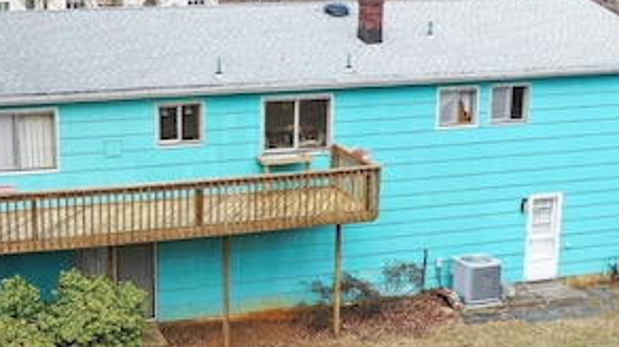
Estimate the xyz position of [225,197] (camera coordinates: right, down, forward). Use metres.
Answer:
(-1.40, 0.41, 15.50)

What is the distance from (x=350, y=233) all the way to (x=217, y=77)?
382 cm

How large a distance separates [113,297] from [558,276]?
947cm

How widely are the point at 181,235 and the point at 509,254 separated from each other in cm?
722

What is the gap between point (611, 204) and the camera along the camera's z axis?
1920 centimetres

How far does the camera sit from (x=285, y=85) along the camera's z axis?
15.9 metres

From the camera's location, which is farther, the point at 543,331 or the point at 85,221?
the point at 543,331

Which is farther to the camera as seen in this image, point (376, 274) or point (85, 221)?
point (376, 274)

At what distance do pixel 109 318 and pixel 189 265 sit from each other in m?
2.86

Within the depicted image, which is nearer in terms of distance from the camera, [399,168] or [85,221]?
[85,221]

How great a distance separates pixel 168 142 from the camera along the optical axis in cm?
1561

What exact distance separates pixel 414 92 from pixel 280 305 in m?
4.51

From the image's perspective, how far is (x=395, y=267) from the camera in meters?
17.6

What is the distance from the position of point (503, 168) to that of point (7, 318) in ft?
31.7

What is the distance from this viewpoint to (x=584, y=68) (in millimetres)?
17912

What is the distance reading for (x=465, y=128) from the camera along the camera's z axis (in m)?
17.6

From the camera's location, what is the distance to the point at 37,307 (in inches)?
521

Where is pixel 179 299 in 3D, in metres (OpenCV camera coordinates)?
(-2.27, 2.20, 16.16)

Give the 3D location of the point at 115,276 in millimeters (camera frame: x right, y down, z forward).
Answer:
(-3225, 1710, 15312)

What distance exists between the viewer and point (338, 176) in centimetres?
1560

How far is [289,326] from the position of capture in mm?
16519
